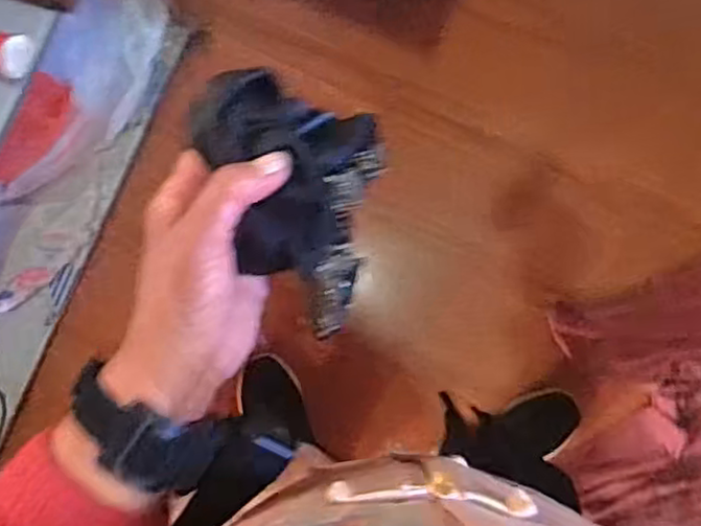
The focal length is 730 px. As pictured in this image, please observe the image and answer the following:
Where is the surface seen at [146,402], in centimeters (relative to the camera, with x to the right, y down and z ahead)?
(-8.9, 6.1, 31.6)

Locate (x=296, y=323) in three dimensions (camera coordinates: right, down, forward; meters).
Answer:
(-0.092, 0.102, 1.227)

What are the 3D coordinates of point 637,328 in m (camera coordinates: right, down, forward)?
(0.475, 0.109, 1.238)

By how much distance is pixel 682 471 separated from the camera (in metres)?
1.203

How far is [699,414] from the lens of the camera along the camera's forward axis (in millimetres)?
1205

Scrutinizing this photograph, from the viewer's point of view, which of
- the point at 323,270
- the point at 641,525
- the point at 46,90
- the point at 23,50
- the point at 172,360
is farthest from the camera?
the point at 641,525

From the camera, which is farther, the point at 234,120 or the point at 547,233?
the point at 547,233

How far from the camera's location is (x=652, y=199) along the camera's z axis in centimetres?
127.6

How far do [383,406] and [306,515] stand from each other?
0.947 meters

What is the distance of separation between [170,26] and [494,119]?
24.29 inches

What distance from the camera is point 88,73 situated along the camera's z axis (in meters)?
1.047

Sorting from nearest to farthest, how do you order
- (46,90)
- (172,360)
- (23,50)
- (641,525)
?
(172,360) → (23,50) → (46,90) → (641,525)

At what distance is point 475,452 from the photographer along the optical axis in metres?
1.208

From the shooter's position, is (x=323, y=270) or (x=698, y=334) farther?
(x=698, y=334)

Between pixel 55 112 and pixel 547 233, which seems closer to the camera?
pixel 55 112

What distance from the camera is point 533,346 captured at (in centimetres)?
124.4

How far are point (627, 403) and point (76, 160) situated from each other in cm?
95.8

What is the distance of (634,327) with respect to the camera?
1240 millimetres

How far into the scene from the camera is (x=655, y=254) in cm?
125.4

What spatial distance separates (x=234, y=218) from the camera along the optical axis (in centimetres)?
32.3

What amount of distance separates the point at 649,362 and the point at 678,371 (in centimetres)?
4.5

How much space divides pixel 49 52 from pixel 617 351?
99.8 centimetres

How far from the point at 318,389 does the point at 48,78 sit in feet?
2.102
